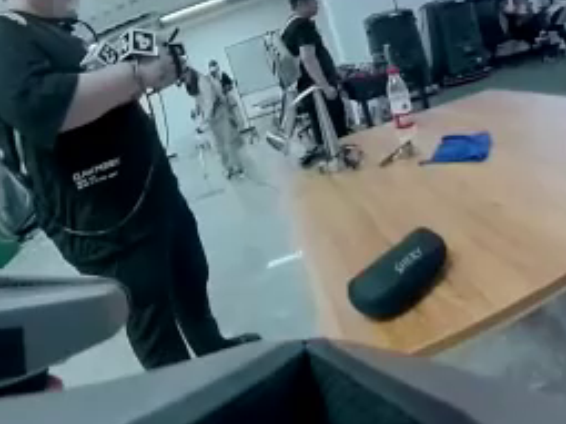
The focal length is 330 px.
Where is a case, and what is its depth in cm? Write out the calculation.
Position in the image: (398, 271)
Edge pixels: (382, 253), (420, 300)
Apparent size = sqrt((420 - 382)**2 + (300 - 253)**2) = 60 px
Real size ~ 7.9 cm
Depth = focal length * real size / apparent size = 330 * 7.9 / 60 = 43.5 cm
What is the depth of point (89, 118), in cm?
66.7
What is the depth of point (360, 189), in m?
0.81
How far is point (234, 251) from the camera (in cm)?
245.6
